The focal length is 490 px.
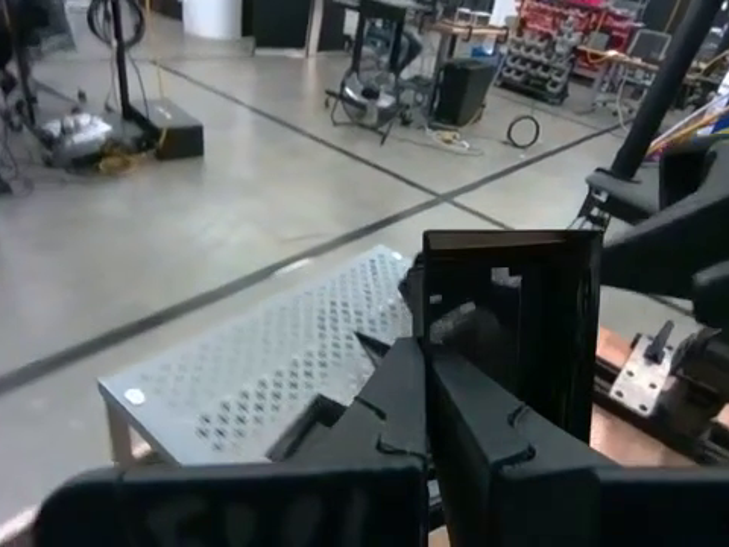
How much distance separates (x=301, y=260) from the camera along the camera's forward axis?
2.287 m

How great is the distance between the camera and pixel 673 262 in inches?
5.89

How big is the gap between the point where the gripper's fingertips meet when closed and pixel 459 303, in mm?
23

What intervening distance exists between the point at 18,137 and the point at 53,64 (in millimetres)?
1078

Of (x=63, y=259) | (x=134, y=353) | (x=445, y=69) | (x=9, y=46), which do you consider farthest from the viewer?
(x=445, y=69)

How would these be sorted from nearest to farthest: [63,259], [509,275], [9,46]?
[509,275] < [63,259] < [9,46]

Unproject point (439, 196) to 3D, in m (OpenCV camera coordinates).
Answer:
(0.453, -0.458, 2.933)

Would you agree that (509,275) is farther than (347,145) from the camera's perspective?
No

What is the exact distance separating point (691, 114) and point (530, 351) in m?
1.092

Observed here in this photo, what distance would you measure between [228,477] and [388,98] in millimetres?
3619

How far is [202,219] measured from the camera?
8.219 ft

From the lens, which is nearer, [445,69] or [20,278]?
[20,278]

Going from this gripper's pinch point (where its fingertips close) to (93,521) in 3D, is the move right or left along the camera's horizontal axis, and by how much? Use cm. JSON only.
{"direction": "left", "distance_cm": 3.5}

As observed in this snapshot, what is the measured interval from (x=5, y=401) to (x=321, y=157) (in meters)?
2.345

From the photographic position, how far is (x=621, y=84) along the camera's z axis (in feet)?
13.623

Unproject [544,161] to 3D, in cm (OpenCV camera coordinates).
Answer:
(131.3, -81.2, 352.6)

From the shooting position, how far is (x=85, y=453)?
1394mm

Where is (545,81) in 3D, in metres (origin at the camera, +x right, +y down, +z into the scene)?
(1.511, -1.597, 4.020)

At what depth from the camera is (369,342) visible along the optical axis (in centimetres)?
38.4

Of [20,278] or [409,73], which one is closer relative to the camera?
[20,278]

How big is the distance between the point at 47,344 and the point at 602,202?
1.763 meters

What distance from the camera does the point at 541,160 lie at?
11.644 ft

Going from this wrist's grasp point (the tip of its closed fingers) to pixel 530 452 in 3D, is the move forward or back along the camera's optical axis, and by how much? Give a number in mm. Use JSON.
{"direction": "back", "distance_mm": 48}

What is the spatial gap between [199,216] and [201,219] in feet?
0.121

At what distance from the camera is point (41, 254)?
83.00 inches

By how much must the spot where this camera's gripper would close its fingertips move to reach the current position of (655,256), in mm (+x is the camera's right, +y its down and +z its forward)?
(75, -25, 39)

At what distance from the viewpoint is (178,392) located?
34.2cm
